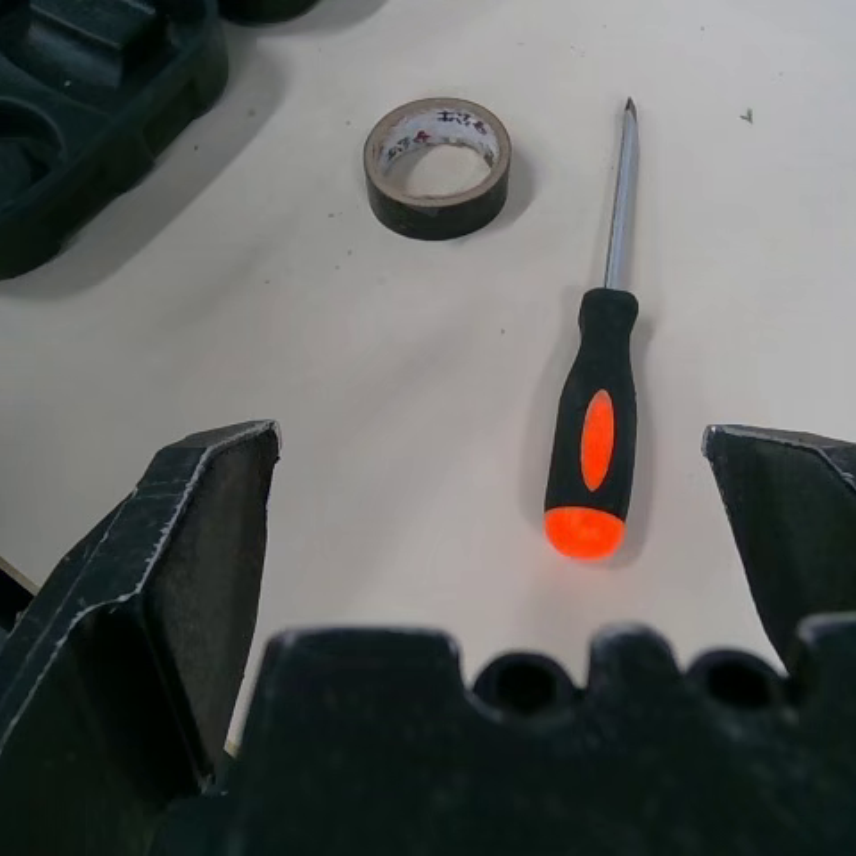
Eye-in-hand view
required jaw opening for the tape roll (m) = 0.050
distance between the slim orange tester screwdriver at (592, 450) and the tape roll at (427, 123) (m) = 0.139
camera range to the tape roll (m) = 0.258
